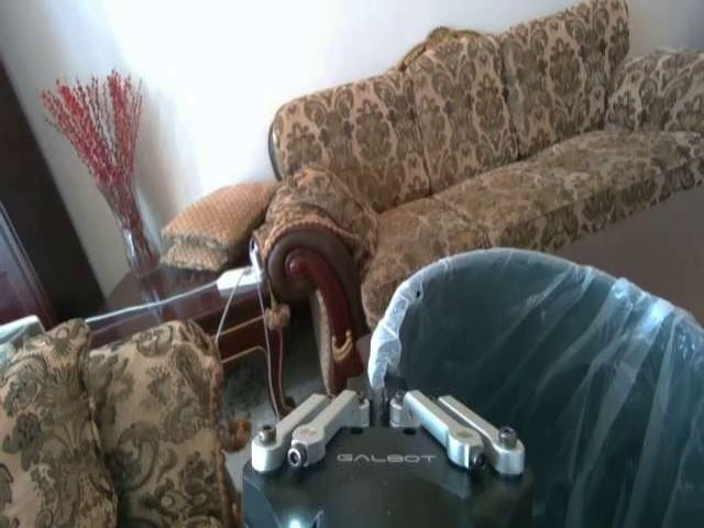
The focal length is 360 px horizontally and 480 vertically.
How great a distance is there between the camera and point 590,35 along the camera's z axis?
6.378 feet

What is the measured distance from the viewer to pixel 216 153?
2.007 m

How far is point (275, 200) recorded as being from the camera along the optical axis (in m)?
1.650

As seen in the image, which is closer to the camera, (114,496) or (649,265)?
(114,496)

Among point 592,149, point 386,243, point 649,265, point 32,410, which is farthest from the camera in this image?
point 592,149

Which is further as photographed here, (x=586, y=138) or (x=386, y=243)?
(x=586, y=138)

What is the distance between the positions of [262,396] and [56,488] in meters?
1.036

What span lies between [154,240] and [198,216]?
547mm

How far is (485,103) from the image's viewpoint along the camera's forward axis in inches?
75.71

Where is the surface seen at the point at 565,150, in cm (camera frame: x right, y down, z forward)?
(108.2, -45.6, 184.9)

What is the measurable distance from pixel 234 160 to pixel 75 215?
34.91 inches

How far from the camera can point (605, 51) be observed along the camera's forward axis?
6.451 ft

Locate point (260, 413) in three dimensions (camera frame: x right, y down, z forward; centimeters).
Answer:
(-43.6, 49.0, 160.0)

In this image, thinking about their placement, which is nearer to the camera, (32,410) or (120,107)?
(32,410)

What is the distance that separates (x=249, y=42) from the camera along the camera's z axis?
6.271 feet

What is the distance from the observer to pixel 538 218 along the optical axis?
1.414 meters

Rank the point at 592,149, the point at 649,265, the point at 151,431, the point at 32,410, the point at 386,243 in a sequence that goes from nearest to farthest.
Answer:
the point at 32,410
the point at 151,431
the point at 649,265
the point at 386,243
the point at 592,149

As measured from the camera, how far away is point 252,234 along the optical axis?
5.396 ft

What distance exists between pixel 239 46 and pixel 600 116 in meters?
2.014

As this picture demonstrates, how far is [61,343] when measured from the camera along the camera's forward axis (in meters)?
0.717

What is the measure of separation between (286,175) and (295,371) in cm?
72.9

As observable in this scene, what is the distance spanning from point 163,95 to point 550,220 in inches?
76.35

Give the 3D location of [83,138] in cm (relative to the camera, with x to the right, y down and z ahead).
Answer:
(-130.0, -45.8, 168.0)
